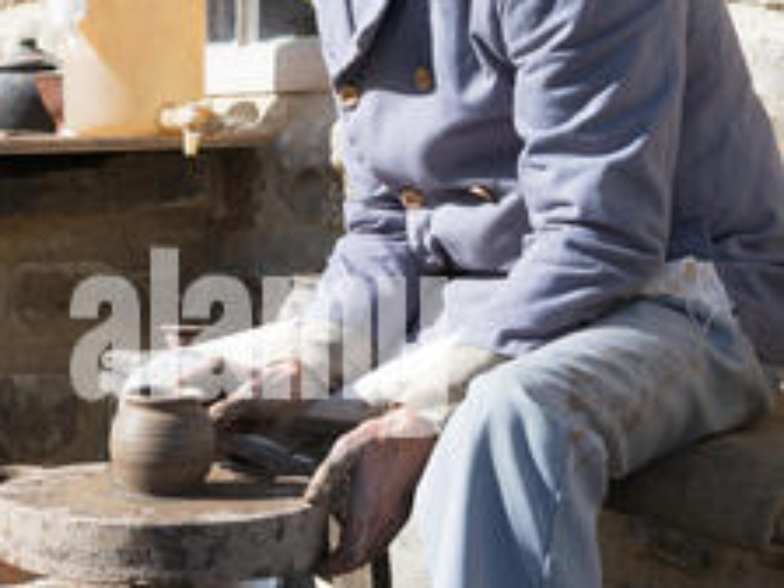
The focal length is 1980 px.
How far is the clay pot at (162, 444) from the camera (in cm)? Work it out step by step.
Endpoints: (108, 445), (216, 445)
Real span ~ 13.0 cm
Span in pixels = 216 - 108 = 108 px
Distance = focal length * real span / span in pixels = 1980 * 13.0 / 108 = 238.3 cm
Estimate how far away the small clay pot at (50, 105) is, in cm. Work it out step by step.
Endpoints: (53, 71), (56, 132)
Real span ~ 13.3 cm
Span in pixels = sqrt((56 - 53)**2 + (132 - 71)**2) = 61 px
Distance = focal length * real span / span in pixels = 1980 * 13.3 / 61 = 431.7 cm
